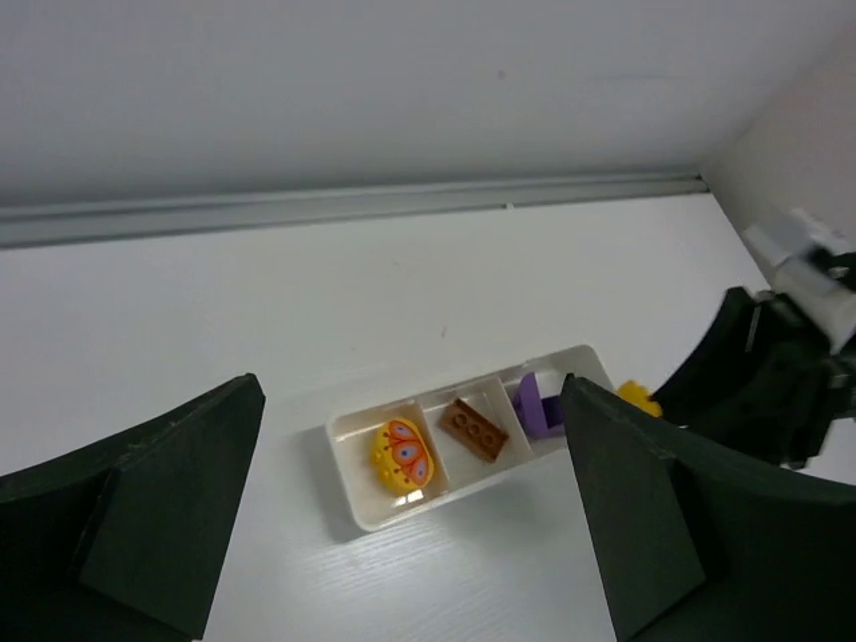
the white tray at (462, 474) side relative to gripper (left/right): right
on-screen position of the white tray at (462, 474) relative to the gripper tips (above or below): below
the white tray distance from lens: 489 millimeters
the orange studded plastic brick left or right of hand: right
